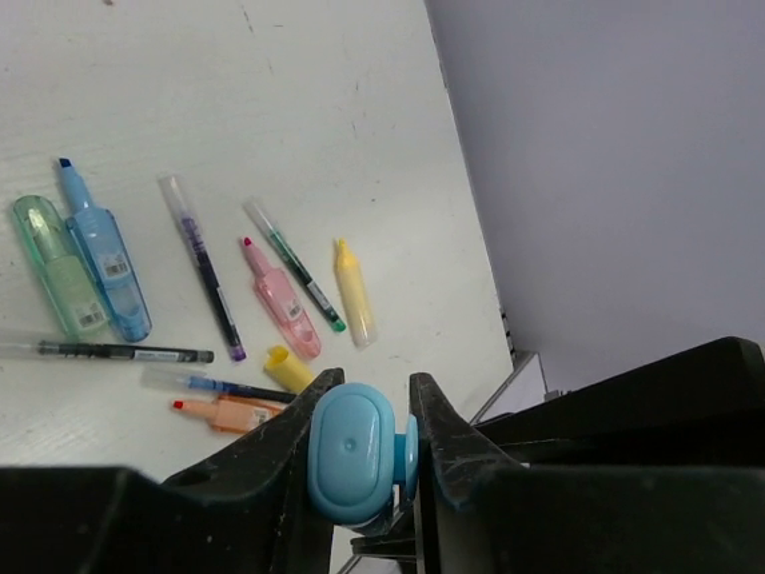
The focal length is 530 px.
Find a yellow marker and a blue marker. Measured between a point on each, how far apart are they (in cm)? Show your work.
Yellow marker: at (347, 267), depth: about 48.5 cm
Blue marker: at (92, 226), depth: about 31.3 cm
Difference across the image: about 13.8 cm
Depth difference = 48.5 - 31.3 = 17.2 cm
Distance = sqrt(difference across the image^2 + depth difference^2) = sqrt(13.8^2 + 17.2^2) = 22.1 cm
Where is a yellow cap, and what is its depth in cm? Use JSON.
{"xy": [286, 367], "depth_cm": 42.0}
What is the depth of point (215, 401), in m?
0.384
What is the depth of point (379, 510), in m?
0.090
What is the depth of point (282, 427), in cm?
10.0
